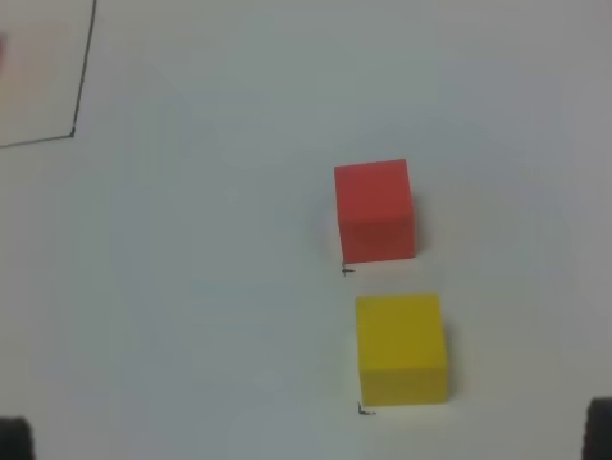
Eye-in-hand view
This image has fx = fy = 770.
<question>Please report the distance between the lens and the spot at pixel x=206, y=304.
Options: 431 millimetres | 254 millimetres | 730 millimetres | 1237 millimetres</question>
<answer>431 millimetres</answer>
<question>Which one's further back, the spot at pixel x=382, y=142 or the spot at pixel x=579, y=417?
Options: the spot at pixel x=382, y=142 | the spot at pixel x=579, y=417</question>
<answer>the spot at pixel x=382, y=142</answer>
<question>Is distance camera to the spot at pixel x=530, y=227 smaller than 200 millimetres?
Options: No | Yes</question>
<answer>No</answer>
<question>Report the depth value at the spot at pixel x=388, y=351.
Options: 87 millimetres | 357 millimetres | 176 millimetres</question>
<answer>357 millimetres</answer>
